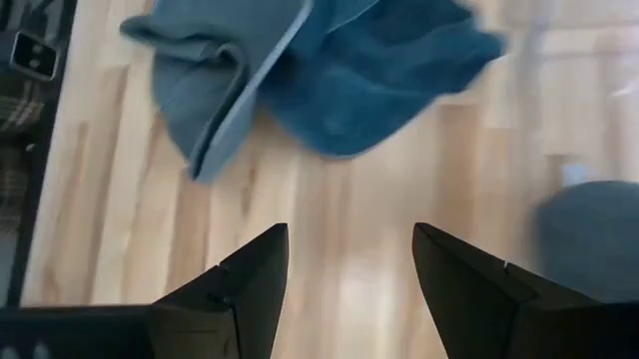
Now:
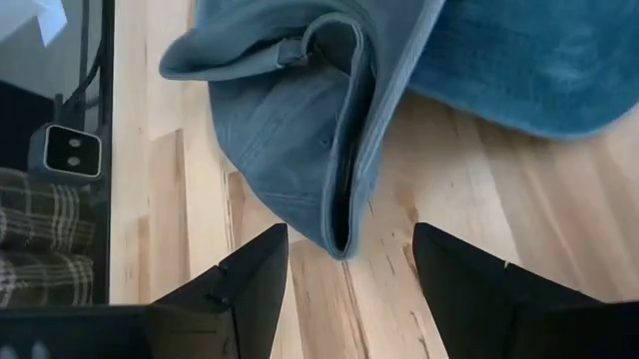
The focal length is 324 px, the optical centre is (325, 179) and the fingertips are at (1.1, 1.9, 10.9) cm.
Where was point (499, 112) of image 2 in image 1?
[299, 133]
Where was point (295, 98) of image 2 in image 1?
[205, 82]
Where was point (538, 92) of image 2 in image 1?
[320, 129]
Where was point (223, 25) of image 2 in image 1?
[168, 21]
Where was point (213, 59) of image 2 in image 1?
[159, 36]
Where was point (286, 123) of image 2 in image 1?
[197, 95]
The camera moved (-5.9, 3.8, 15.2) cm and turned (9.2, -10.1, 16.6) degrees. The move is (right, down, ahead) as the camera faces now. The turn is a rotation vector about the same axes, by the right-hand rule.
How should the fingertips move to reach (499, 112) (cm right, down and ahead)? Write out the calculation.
Same point in image 1: (299, 133)
Lens distortion: small
Without the rotation = (299, 133) rotated by (-9.2, 10.1, -16.6) degrees = (351, 186)
Shift in x = 351 - 499 = -148 px
Pixels from centre = 351 - 325 = 26 px
Depth = (focal length * move right - pixels from centre * move ahead) / shift = (324 * (-5.9) - 26 * 15.2) / (-148) = (-1911.6 - 395.2) / (-148) = -2306.8 / (-148) = 15.6 cm
Right of the camera = (x - centre x) * depth / focal length = (499 - 325) * 15.6 / 324 = 8.4 cm
Down from the camera = (y - centre y) * depth / focal length = (112 - 179) * 15.6 / 324 = -3.2 cm
From the fingertips = (right, down, depth) - fingertips = (8.4, -3.2, 15.6) - (1.1, 1.9, 10.9) = (7.3, -5.1, 4.7) cm
If I closed now, would that point be between the fingertips? no
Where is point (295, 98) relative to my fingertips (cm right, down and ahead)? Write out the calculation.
Same point in image 1: (205, 82)
Lens distortion: small
Without the rotation = (205, 82) rotated by (-9.2, 10.1, -16.6) degrees = (255, 167)
Shift in y = 167 - 98 = 69 px
Pixels from centre = 167 - 179 = -12 px
Depth = (focal length * move down - pixels from centre * move ahead) / shift = (324 * 3.8 - (-12) * 15.2) / 69 = (1231.2 - (-182.4)) / 69 = 1413.6 / 69 = 20.5 cm
Right of the camera = (x - centre x) * depth / focal length = (295 - 325) * 20.5 / 324 = -1.9 cm
Down from the camera = (y - centre y) * depth / focal length = (98 - 179) * 20.5 / 324 = -5.1 cm
From the fingertips = (right, down, depth) - fingertips = (-1.9, -5.1, 20.5) - (1.1, 1.9, 10.9) = (-3.0, -7.0, 9.6) cm
If I closed now, would that point be between the fingertips? no
